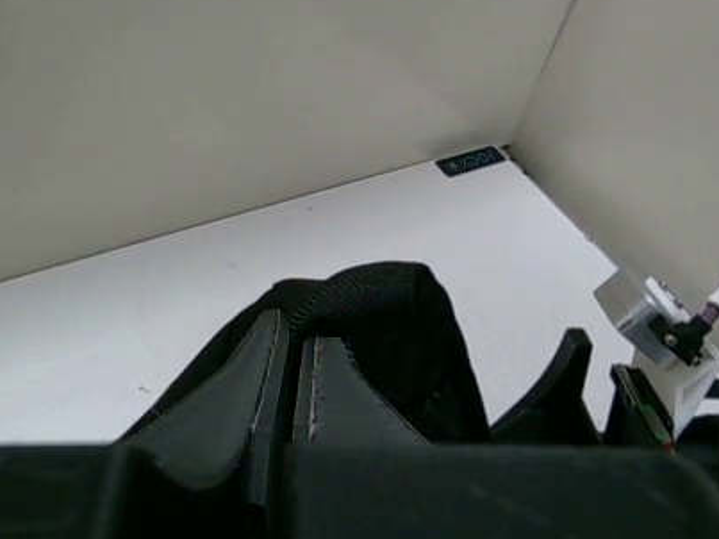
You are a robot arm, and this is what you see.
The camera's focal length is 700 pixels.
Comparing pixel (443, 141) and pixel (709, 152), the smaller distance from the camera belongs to pixel (709, 152).
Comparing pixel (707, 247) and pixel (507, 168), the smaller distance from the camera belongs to pixel (707, 247).
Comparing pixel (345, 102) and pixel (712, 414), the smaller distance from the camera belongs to pixel (712, 414).
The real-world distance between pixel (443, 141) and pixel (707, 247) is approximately 35 centimeters.
